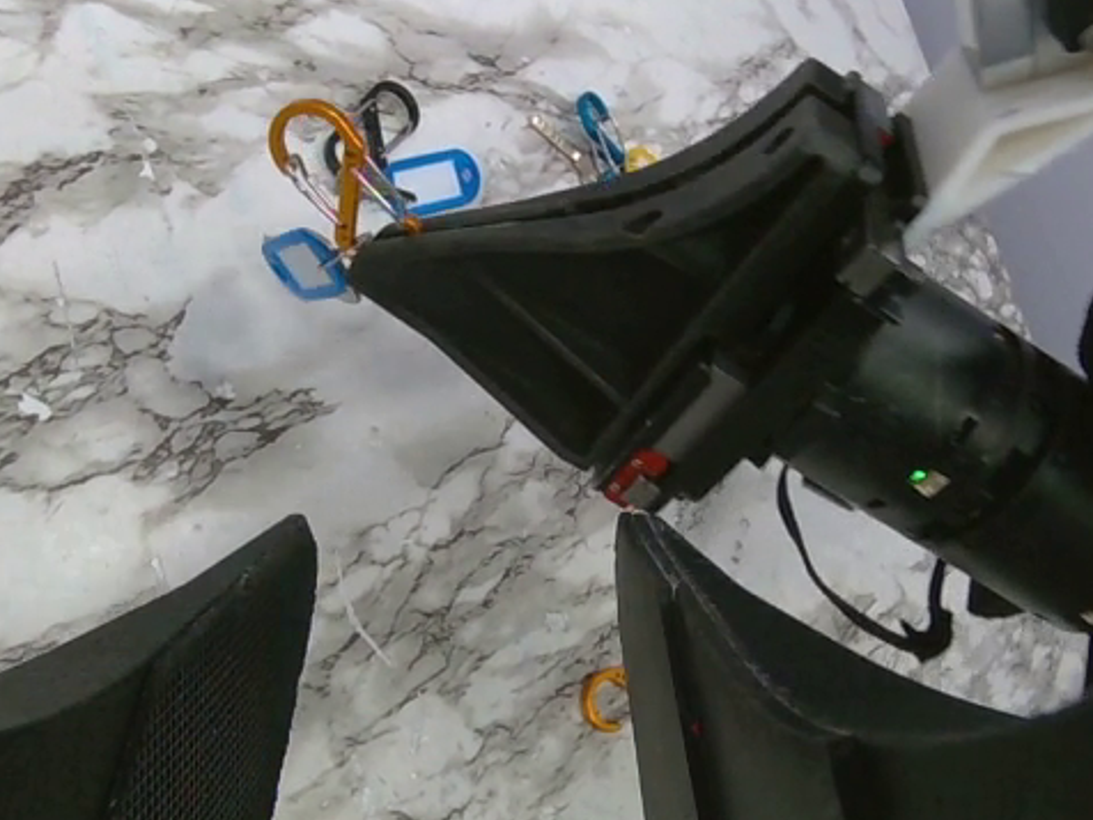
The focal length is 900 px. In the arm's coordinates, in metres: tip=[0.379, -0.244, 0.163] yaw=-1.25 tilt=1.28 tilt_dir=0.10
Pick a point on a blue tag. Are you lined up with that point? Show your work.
Blue tag: pixel (451, 187)
Going straight down, the gripper lands at: (190, 623)
Offset right in the picture ≈ 0.081 m
Offset up in the picture ≈ 0.173 m
Picture right, in the arm's axes = (cos(yaw), sin(yaw)) = (cos(-1.25), sin(-1.25)) = (0.315, -0.949)
Picture up, in the arm's axes = (-sin(yaw), cos(yaw)) = (0.949, 0.315)
Move = offset right × picture right + offset up × picture up = 0.081 × (0.315, -0.949) + 0.173 × (0.949, 0.315) = (0.190, -0.022) m
New position = tip + move = (0.379, -0.244) + (0.190, -0.022) = (0.569, -0.266) m
Length of the move = √(0.190² + (-0.022)²) = 0.191 m
Lined up (within 0.02 m)? 0.191 ≥ 0.02, so no
